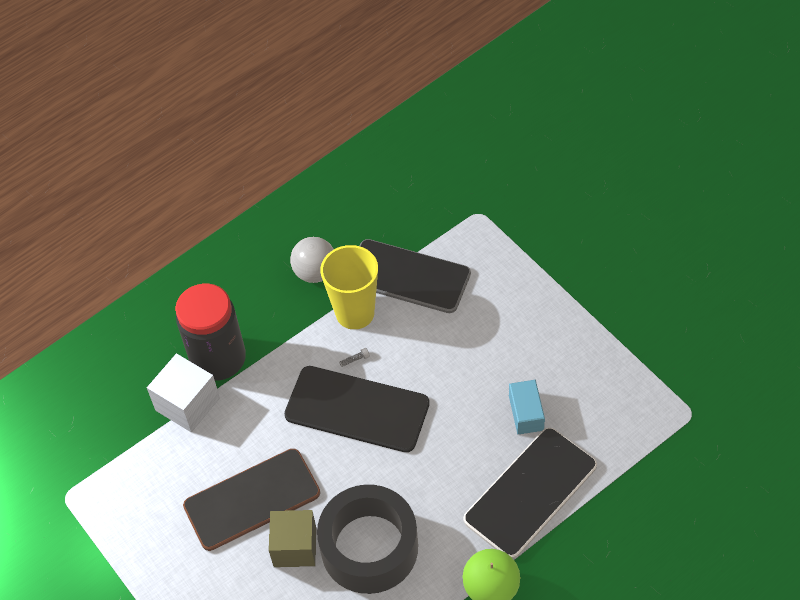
The camera is separated from the ball near (309,258) by 1.74 meters.
From the look of it, the cup near (350,276) is 1.73 meters from the camera.
The distance from the camera to pixel (340,306) is 1.69 meters.
Taking depth into account, pixel (166,386) and the ball near (309,258) are 0.24 meters apart.
